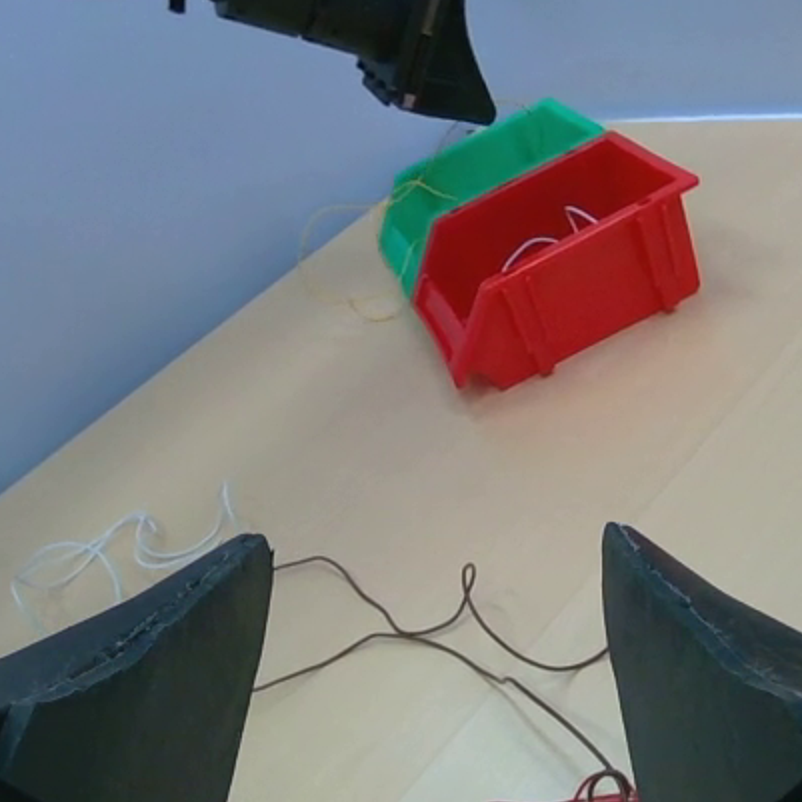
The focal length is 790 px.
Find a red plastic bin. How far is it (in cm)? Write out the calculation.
Pixel: (505, 323)
Edge pixels: (428, 328), (682, 201)
Span in the image = √((682 - 428)² + (328 - 201)²) = 284 px
True span ≈ 18.0 cm
Distance = focal length · true span / span in the image = 790 · 18.0 / 284 = 50.1 cm
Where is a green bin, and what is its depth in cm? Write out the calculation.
Pixel: (541, 133)
Edge pixels: (383, 254), (559, 103)
Span in the image = √((559 - 383)² + (254 - 103)²) = 232 px
True span ≈ 18.1 cm
Distance = focal length · true span / span in the image = 790 · 18.1 / 232 = 61.6 cm
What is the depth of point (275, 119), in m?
0.779
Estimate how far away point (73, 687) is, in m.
0.077
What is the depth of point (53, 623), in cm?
50.0
